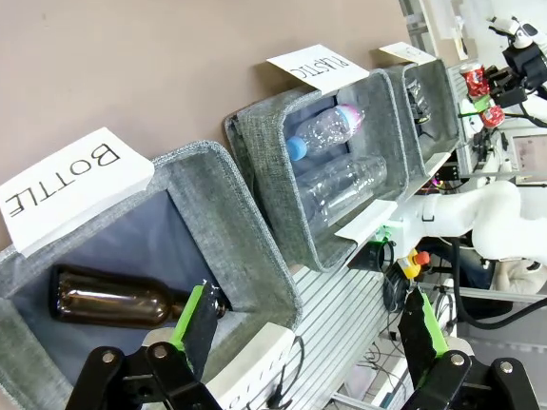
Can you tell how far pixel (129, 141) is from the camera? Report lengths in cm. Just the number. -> 33.6
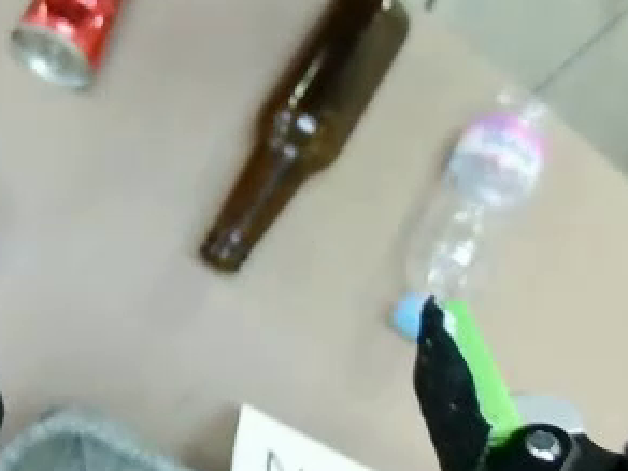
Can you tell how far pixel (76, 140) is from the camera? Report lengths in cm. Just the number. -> 38.7
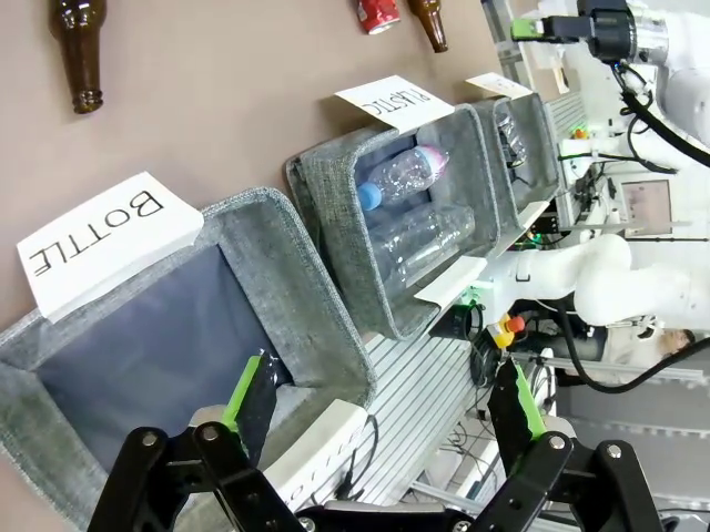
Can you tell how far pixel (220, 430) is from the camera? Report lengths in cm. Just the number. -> 9.5
